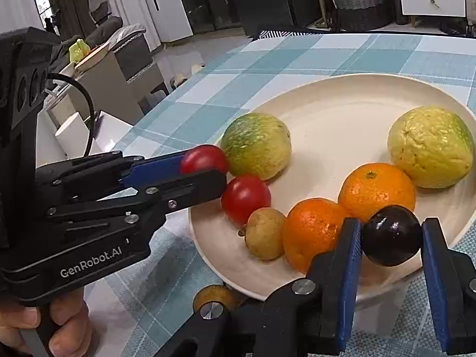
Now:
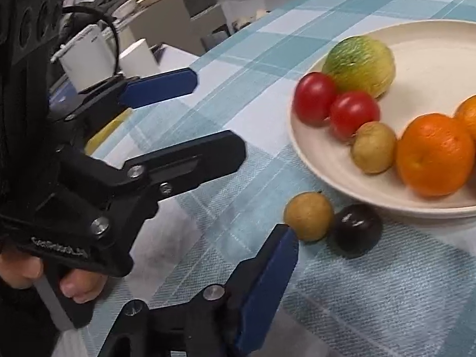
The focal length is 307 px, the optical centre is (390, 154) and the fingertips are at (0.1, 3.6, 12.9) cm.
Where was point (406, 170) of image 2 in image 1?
[292, 259]
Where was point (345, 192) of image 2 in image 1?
[236, 288]
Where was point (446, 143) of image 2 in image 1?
[321, 233]
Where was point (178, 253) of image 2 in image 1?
[123, 339]
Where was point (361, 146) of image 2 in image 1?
[250, 236]
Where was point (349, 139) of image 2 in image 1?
[241, 228]
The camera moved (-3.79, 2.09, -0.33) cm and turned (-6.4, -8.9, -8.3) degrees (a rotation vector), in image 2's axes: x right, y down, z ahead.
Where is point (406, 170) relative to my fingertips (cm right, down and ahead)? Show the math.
Same point in image 1: (292, 259)
Lens distortion: too large to triangulate
Estimated depth ≈ 15.4 cm
Right of the camera = (x - centre x) · depth / focal length = (406 - 390) · 15.4 / 307 = 0.8 cm
Down from the camera = (y - centre y) · depth / focal length = (170 - 154) · 15.4 / 307 = 0.8 cm
Offset = (right, down, depth) - fingertips = (0.8, 0.8, 15.4) - (0.1, 3.6, 12.9) = (0.7, -2.8, 2.5) cm
Is that point where the fingertips would close? no
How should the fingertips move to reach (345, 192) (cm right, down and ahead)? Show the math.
Same point in image 1: (236, 288)
Lens distortion: too large to triangulate
Estimated depth ≈ 14.2 cm
Right of the camera = (x - centre x) · depth / focal length = (345 - 390) · 14.2 / 307 = -2.1 cm
Down from the camera = (y - centre y) · depth / focal length = (192 - 154) · 14.2 / 307 = 1.8 cm
Offset = (right, down, depth) - fingertips = (-2.1, 1.8, 14.2) - (0.1, 3.6, 12.9) = (-2.2, -1.8, 1.3) cm
Is that point where the fingertips would close? no
